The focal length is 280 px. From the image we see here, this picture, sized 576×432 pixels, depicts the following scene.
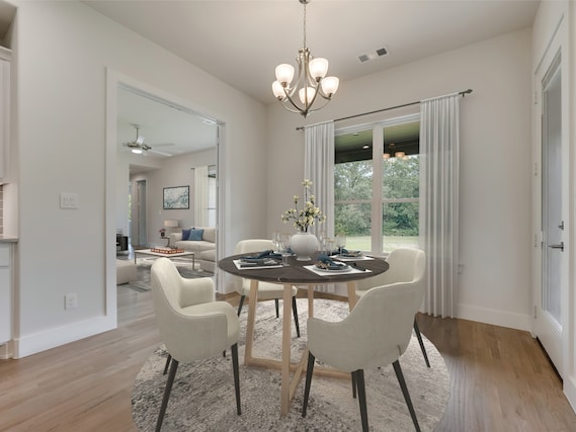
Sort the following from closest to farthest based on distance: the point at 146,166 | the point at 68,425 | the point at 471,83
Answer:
the point at 68,425 < the point at 471,83 < the point at 146,166

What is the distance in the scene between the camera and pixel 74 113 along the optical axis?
2340 mm

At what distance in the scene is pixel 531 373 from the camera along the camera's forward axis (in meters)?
2.02

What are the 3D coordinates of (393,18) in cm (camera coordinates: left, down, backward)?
(-97, -183, -262)

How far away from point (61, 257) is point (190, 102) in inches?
85.9

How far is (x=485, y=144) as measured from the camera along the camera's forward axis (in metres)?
2.99

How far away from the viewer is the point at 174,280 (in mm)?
1771

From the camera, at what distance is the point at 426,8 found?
250 cm

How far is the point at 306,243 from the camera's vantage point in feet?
6.45

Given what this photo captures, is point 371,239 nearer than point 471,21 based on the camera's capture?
No

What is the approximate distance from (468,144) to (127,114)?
17.6 feet

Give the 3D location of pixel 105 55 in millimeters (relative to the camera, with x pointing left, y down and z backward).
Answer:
(1733, -1527, -2545)

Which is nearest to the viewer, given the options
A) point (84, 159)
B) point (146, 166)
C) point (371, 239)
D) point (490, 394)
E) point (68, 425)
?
point (68, 425)

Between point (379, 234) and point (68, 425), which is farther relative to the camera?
point (379, 234)

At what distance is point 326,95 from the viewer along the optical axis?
2.35 metres

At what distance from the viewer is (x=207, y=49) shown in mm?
3049

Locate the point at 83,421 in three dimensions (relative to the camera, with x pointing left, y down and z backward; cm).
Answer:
(109, 109, -142)

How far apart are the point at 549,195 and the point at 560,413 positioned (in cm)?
164

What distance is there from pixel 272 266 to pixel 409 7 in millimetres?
2539

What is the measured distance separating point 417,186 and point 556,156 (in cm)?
122

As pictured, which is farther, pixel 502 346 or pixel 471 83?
pixel 471 83

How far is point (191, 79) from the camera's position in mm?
3367

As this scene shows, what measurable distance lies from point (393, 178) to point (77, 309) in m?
3.65
